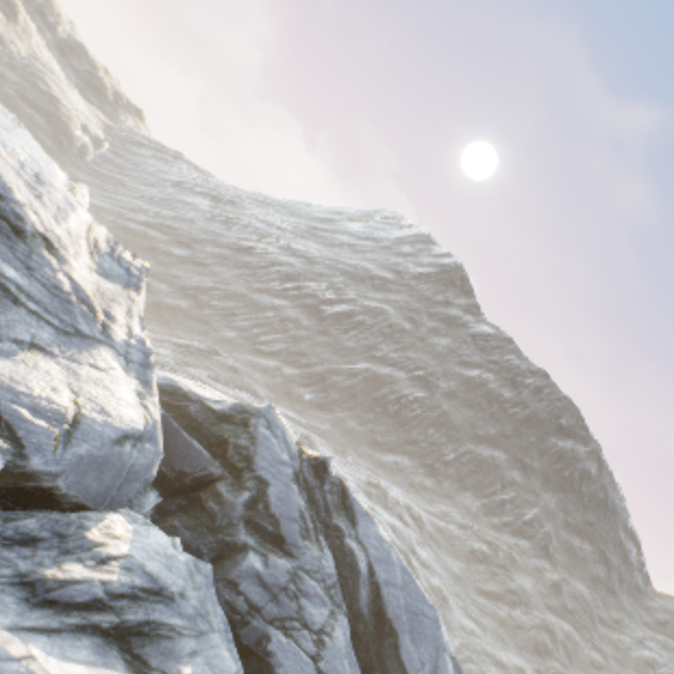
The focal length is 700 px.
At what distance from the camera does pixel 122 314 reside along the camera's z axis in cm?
1992

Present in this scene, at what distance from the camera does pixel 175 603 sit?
51.2ft

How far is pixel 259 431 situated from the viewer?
23563 mm

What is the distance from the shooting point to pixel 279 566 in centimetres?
2043

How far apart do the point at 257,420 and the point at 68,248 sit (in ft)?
26.4

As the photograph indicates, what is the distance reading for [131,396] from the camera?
58.7ft

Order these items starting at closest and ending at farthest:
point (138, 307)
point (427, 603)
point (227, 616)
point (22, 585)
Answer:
point (22, 585)
point (227, 616)
point (138, 307)
point (427, 603)

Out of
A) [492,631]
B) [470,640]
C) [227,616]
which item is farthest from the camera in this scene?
[492,631]

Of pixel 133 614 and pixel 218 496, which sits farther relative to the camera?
pixel 218 496

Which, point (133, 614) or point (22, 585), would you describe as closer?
point (22, 585)

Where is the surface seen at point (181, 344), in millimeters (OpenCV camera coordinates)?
(-16050, 1290, 78480)

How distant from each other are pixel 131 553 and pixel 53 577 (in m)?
2.02

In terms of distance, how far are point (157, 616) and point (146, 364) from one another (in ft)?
22.9

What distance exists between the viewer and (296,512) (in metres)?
22.4

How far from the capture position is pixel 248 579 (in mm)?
19272

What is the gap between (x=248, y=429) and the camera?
23.8 meters

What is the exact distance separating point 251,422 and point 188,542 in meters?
4.74

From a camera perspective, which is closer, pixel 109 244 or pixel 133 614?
pixel 133 614

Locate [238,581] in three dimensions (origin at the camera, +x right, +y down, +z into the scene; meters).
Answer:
(-2.60, 6.76, 19.16)

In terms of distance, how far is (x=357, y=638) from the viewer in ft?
72.2

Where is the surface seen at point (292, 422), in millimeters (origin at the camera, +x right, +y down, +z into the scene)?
(-4454, 9833, 77794)

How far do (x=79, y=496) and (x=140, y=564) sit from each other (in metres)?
1.92

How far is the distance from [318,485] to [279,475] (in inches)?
87.8
